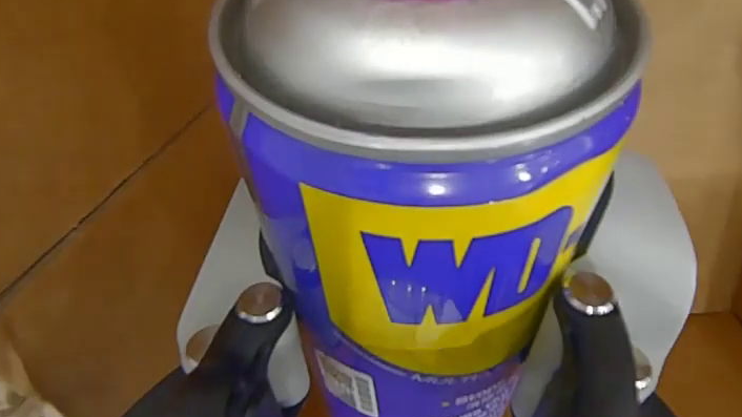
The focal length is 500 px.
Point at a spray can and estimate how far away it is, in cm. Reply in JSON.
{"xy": [428, 90], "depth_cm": 5.7}
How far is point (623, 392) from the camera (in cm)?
7.0
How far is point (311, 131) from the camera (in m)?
0.056
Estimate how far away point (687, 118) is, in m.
0.206
